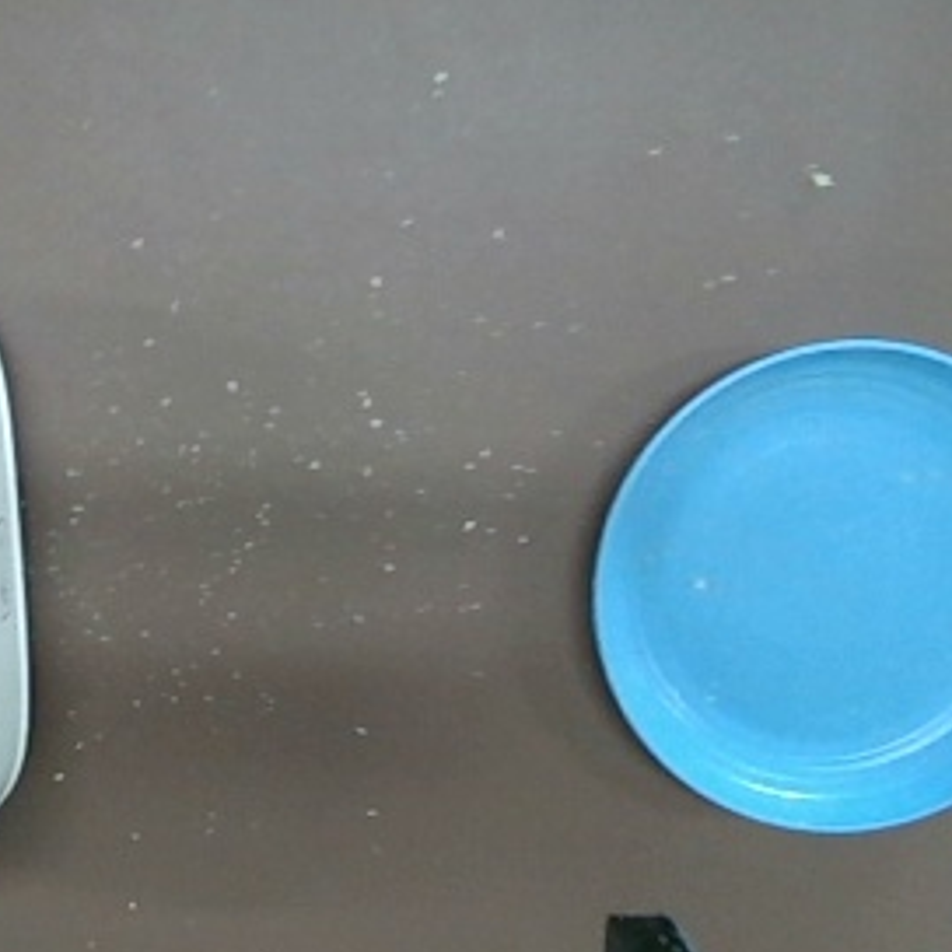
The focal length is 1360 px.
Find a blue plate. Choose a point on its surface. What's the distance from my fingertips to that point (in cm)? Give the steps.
Where the fingertips would meet: pixel (210, 944), depth ~ 16.4 cm
Blue plate: pixel (848, 565), depth ~ 54.4 cm
Ahead = object depth - fingertip depth = 54.4 - 16.4 = 38.0 cm
Right of the fingertips ~ 23.3 cm
Down from the fingertips ~ -0.9 cm
Straight-line distance = sqrt(ahead**2 + right**2 + down**2) = sqrt(38.0**2 + 23.3**2 + (-0.9)**2) = 44.6 cm
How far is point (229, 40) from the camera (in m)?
0.53
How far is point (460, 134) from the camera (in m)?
0.53
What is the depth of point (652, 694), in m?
0.54
